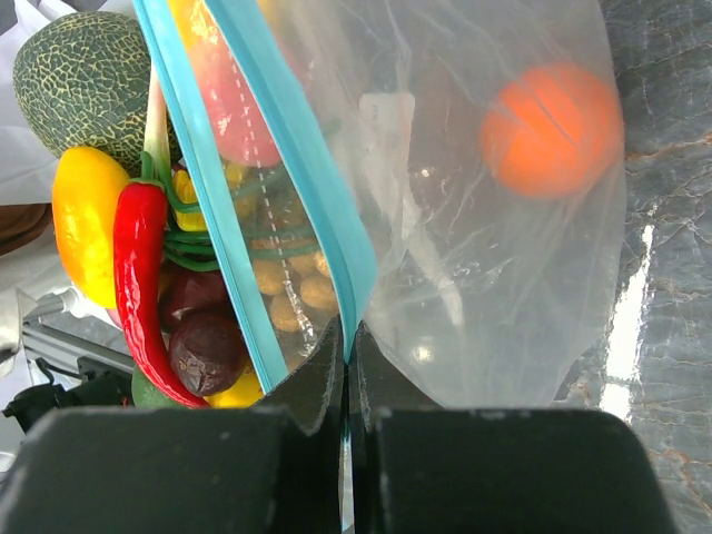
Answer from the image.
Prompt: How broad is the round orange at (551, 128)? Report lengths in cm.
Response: It measures about 9 cm.

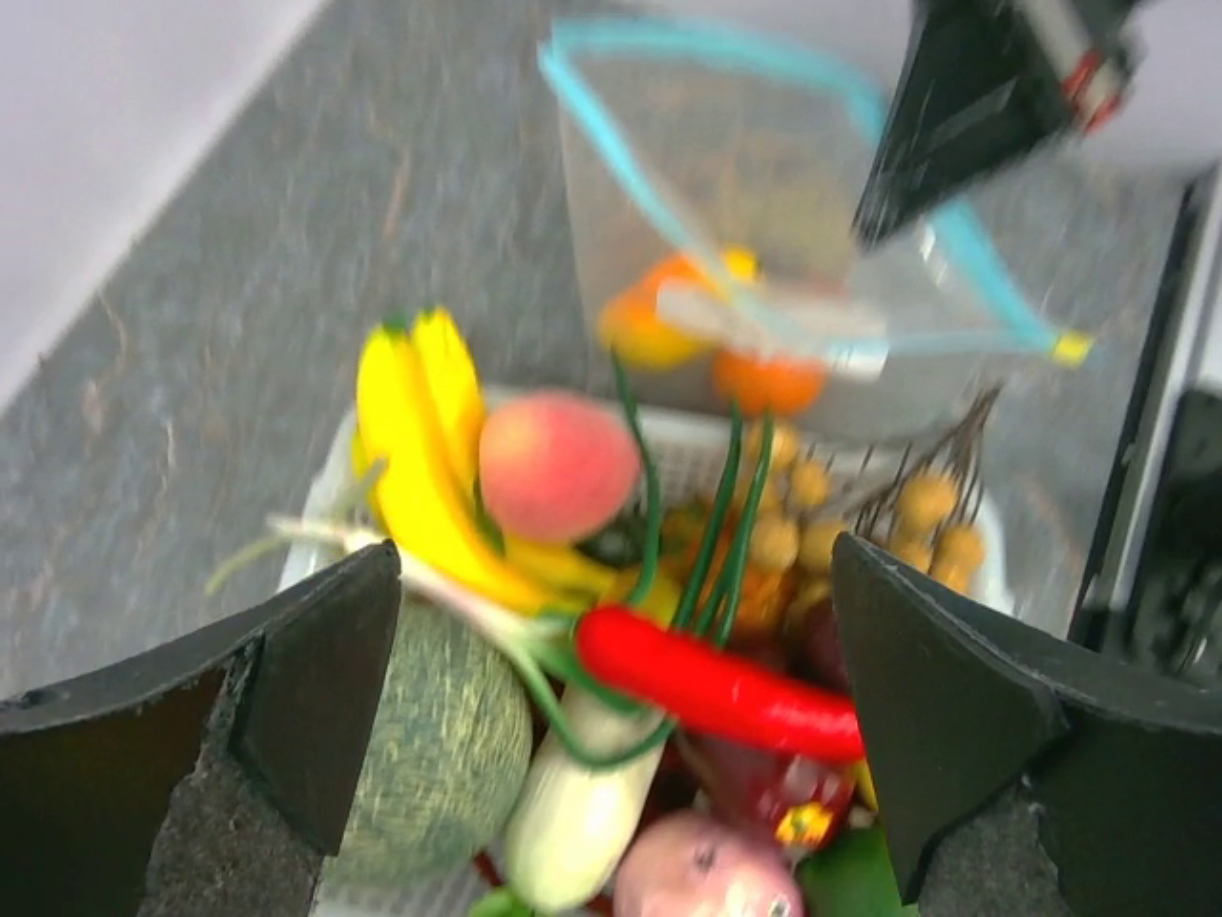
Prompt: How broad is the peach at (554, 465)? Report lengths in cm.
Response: It measures about 7 cm.

